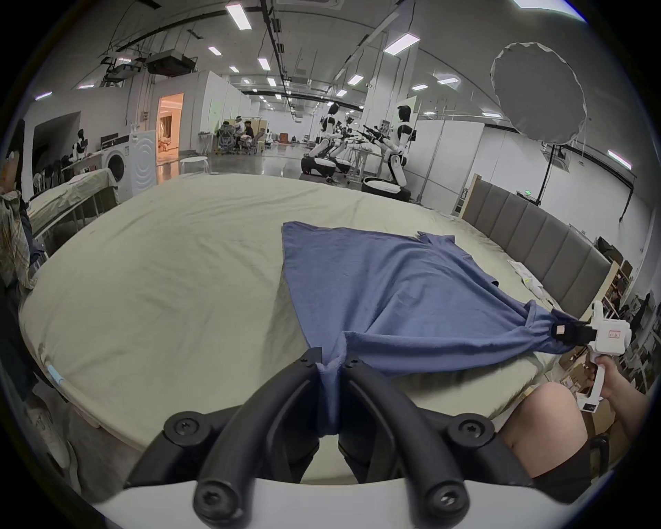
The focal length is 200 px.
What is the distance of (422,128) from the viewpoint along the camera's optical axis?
3.22 m

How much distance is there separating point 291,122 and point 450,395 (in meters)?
8.71

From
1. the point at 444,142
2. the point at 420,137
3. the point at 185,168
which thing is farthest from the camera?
the point at 420,137

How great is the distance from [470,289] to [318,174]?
390.9 centimetres

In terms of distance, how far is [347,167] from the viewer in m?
4.75

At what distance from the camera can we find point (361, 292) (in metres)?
0.29

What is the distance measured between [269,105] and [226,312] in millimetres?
8705

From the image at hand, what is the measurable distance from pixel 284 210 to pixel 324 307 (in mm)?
395

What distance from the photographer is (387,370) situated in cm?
15.6

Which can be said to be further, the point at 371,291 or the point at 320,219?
the point at 320,219

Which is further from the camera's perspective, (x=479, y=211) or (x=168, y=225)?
(x=479, y=211)

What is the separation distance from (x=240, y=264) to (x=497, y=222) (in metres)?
1.39

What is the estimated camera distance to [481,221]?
42.23 inches

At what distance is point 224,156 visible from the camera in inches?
196.98

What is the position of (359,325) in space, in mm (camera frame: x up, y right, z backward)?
(-82, 39, -256)

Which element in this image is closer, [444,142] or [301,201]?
[301,201]

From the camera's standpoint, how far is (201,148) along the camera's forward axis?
197.46 inches

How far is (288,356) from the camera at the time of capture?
8.26 inches

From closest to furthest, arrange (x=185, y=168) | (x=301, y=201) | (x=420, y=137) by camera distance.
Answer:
(x=301, y=201) → (x=185, y=168) → (x=420, y=137)

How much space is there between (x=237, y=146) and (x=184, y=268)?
23.816 ft

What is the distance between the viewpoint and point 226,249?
1.155 ft

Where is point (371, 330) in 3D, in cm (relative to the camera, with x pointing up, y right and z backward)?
(-8.2, 5.2, -23.5)

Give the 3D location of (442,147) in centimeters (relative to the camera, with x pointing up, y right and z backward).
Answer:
(209.9, 199.0, -271.5)
